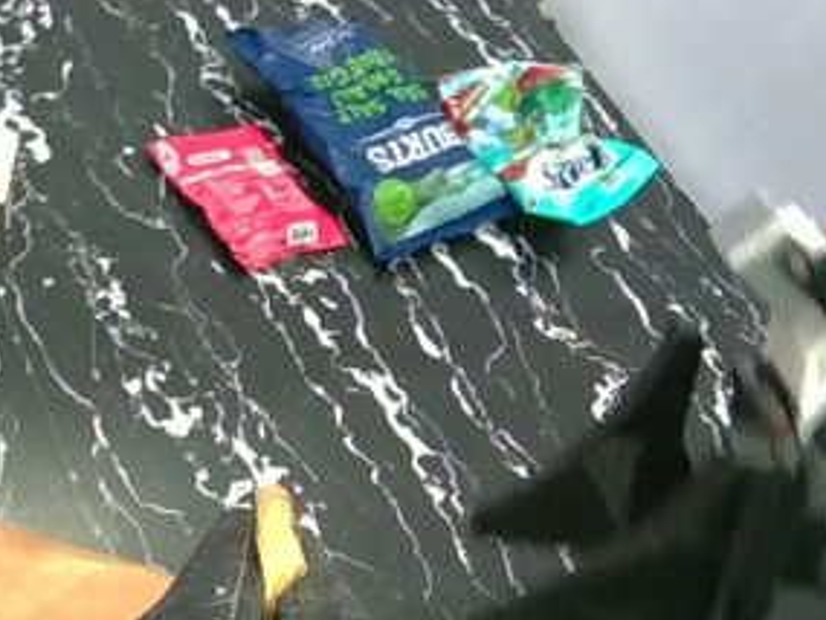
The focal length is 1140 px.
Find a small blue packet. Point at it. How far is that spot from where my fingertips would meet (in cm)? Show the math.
Where the fingertips would meet: pixel (269, 543), depth ~ 14.9 cm
Small blue packet: pixel (415, 186), depth ~ 72.0 cm
Ahead = object depth - fingertip depth = 72.0 - 14.9 = 57.1 cm
Right of the fingertips ~ 8.6 cm
Down from the fingertips ~ -15.3 cm
Straight-line distance = sqrt(ahead**2 + right**2 + down**2) = sqrt(57.1**2 + 8.6**2 + (-15.3)**2) = 59.7 cm
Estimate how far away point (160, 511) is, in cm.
53.2
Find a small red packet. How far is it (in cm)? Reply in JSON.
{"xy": [256, 204], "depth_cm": 67.6}
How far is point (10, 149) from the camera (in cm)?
58.6
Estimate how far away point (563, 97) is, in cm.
78.3
